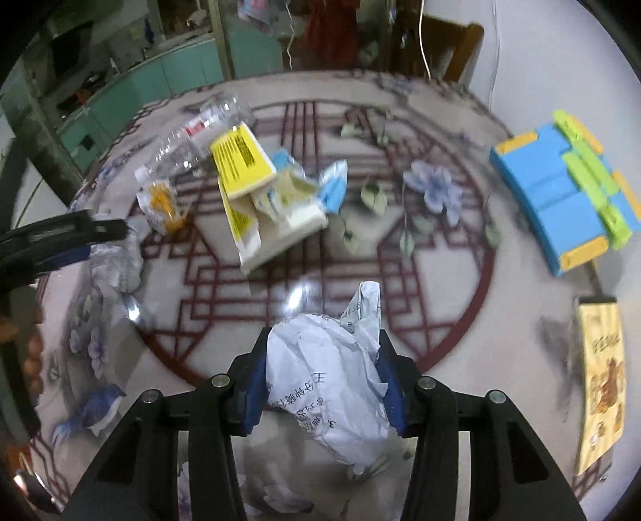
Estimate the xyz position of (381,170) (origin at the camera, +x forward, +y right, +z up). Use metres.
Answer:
(0.258, 0.068, 0.113)

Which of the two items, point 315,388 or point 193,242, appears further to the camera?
point 193,242

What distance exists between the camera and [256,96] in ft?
1.216

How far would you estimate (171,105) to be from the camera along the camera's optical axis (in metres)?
0.402

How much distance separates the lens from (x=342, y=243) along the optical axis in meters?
0.212

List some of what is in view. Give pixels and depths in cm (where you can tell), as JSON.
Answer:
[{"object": "crumpled printed paper ball", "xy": [329, 385], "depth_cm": 8.4}, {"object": "yellow booklet", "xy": [601, 377]}]

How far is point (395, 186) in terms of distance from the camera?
9.66 inches

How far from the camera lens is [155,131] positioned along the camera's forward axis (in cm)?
34.4

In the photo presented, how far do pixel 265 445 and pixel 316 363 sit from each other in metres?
0.107

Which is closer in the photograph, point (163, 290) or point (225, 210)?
point (163, 290)

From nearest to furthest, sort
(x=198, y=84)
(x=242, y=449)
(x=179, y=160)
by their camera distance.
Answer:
(x=242, y=449)
(x=179, y=160)
(x=198, y=84)

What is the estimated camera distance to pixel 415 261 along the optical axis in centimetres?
20.4

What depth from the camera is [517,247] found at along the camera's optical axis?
0.212 m

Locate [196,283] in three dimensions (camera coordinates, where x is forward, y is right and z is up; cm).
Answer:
(19.6, -10.9, -1.1)

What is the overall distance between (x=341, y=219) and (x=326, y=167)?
0.256 feet

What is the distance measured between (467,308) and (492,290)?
0.127ft

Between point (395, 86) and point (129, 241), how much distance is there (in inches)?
21.20

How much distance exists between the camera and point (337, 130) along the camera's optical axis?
299mm
